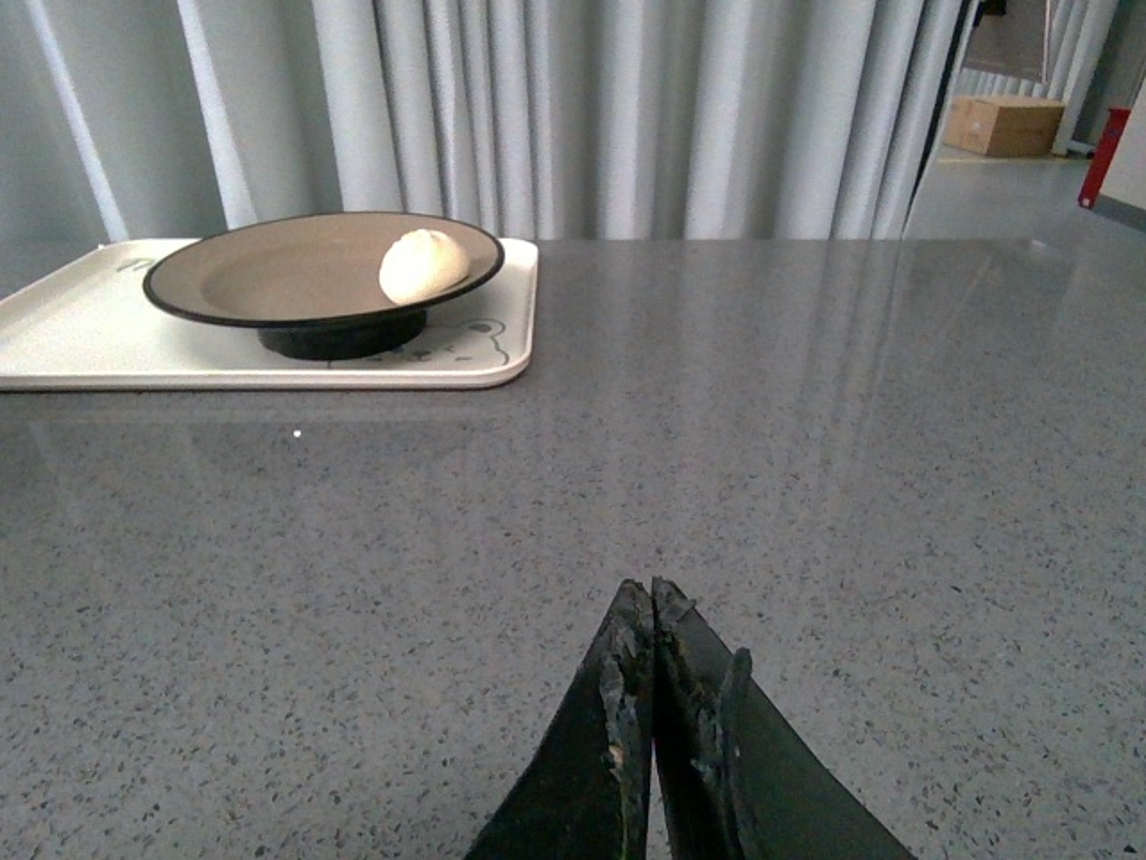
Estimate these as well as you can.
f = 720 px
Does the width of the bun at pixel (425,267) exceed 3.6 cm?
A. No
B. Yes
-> B
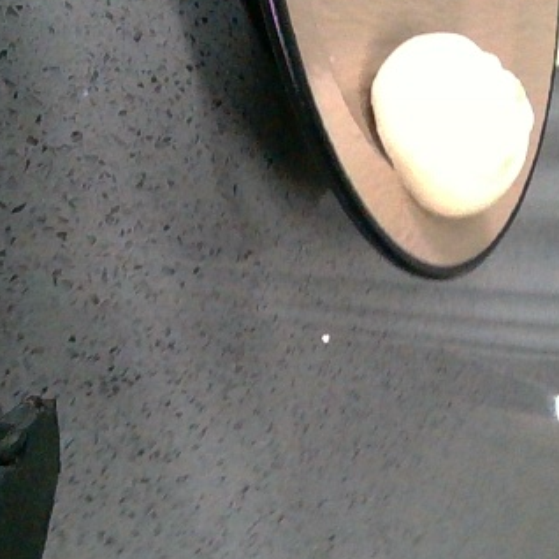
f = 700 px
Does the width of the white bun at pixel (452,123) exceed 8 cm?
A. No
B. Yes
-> A
